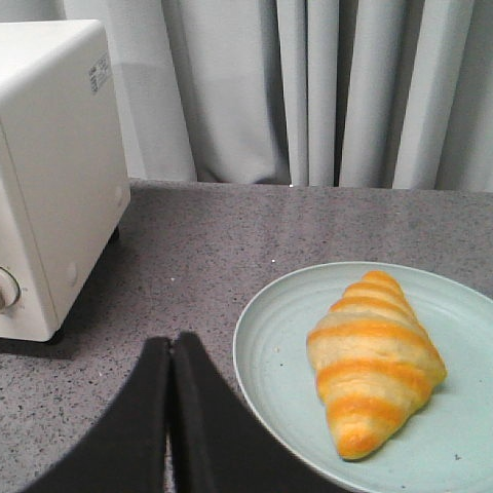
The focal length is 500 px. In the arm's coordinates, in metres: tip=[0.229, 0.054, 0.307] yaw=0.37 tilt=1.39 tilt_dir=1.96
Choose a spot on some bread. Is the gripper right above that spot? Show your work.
Bread: pixel (373, 359)
Going straight down, the gripper lands: below the picture
Gap right in the picture ≈ 0.102 m
Gap up in the picture ≈ 0.135 m
Picture right, in the arm's axes = (cos(yaw), sin(yaw)) = (cos(0.37), sin(0.37)) = (0.932, 0.362)
Picture up, in the arm's axes = (-sin(yaw), cos(yaw)) = (-0.362, 0.932)
Move = gap right · picture right + gap up · picture up = 0.102 · (0.932, 0.362) + 0.135 · (-0.362, 0.932) = (0.046, 0.163) m
Target = tip + move = (0.229, 0.054) + (0.046, 0.163) = (0.275, 0.217) m
Distance to move = √(0.046² + 0.163²) = 0.169 m
Lined up (within 0.02 m)? 0.169 ≥ 0.02, so no
